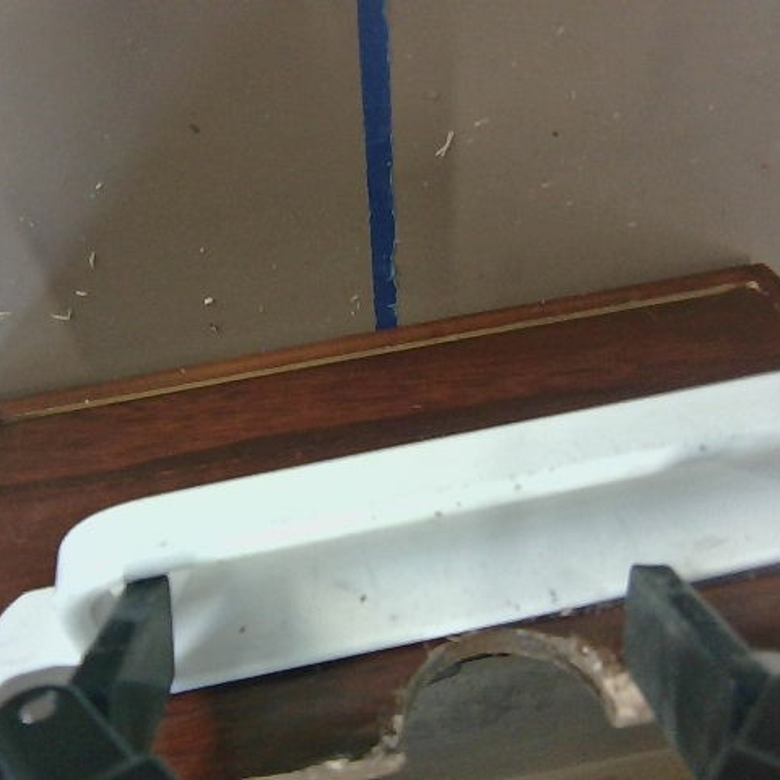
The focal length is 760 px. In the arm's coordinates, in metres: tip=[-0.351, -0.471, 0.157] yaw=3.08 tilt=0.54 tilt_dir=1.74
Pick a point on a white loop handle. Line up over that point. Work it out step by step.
White loop handle: at (460, 537)
Where the gripper would land: (390, 539)
Offset right in the image ≈ 0.016 m
Offset up in the image ≈ -0.005 m
Image right, in the arm's axes = (cos(yaw), sin(yaw)) = (cos(3.08), sin(3.08)) = (-0.998, 0.062)
Image up, in the arm's axes = (-sin(yaw), cos(yaw)) = (-0.062, -0.998)
Move = offset right * image right + offset up * image up = 0.016 * (-0.998, 0.062) + (-0.005) * (-0.062, -0.998) = (-0.016, 0.006) m
New position = tip + move = (-0.351, -0.471) + (-0.016, 0.006) = (-0.367, -0.465) m
Distance to move = sqrt((-0.016)^2 + 0.006^2) = 0.017 m
Lined up already (within 0.02 m)? 0.017 < 0.02, so yes
